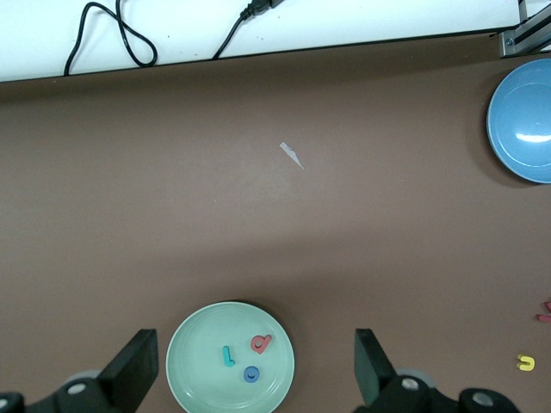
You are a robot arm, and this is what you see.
The Euclidean distance from the surface at (505, 346) to the surface at (338, 143) measures 17 inches.
The surface at (77, 366) has a depth from the camera of 21 inches.
Relative to the camera, the surface at (505, 346) sits at a depth of 22 inches.
Seen from the camera, the surface at (522, 46) lies at a depth of 21 inches.
